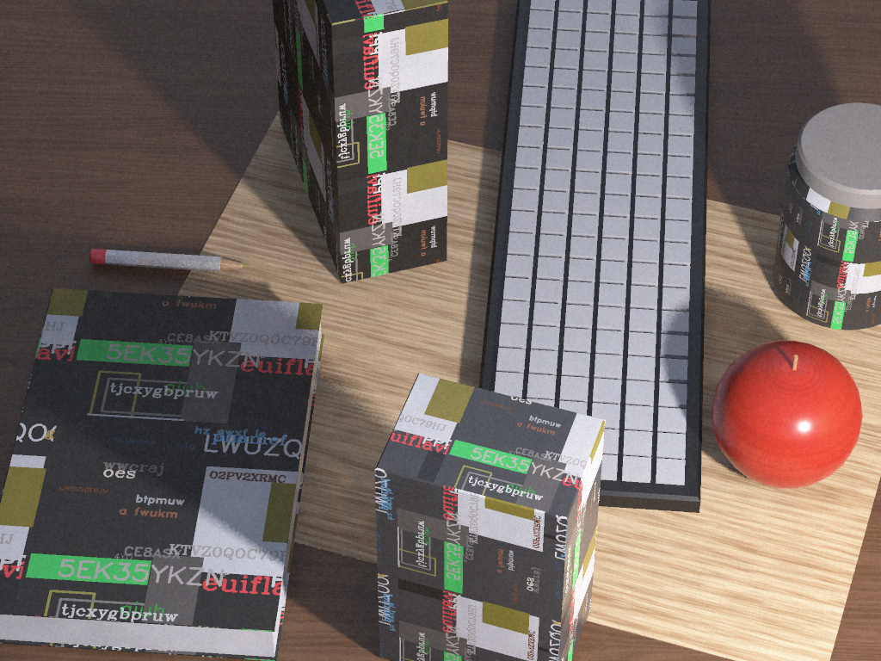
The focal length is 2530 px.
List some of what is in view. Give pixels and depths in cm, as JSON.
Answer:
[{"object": "pencil", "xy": [163, 260], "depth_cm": 154.7}]

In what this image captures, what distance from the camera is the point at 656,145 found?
160.3 cm

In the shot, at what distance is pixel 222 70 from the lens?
5.501 feet

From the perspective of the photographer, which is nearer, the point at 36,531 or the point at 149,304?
the point at 36,531

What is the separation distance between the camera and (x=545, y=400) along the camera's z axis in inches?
57.47

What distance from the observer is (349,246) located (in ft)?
4.995

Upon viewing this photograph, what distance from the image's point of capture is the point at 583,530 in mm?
1282

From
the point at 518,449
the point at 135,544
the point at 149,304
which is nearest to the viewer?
the point at 518,449

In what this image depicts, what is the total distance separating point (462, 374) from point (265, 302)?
0.124 metres

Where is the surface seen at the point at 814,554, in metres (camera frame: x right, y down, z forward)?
(0.208, 0.124, 1.407)

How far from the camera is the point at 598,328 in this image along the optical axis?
1500mm

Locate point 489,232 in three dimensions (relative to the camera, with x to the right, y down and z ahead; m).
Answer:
(0.030, -0.061, 1.575)

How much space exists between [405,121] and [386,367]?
14.8cm

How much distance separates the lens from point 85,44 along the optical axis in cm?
169.4

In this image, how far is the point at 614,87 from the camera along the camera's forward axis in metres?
1.640

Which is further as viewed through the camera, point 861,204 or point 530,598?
point 861,204

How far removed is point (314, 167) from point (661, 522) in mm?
315

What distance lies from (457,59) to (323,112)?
0.228m
